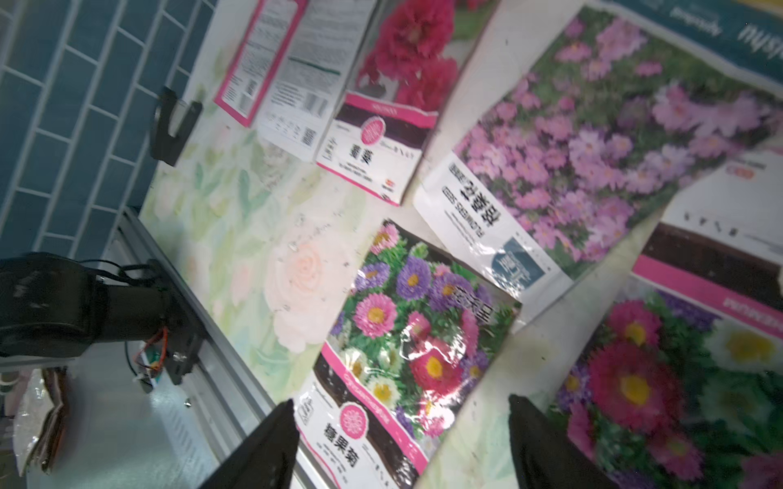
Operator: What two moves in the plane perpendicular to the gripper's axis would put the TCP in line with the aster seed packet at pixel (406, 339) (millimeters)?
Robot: 6 millimetres right; 45 millimetres down.
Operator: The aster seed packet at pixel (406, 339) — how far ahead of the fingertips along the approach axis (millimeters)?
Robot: 81 millimetres.
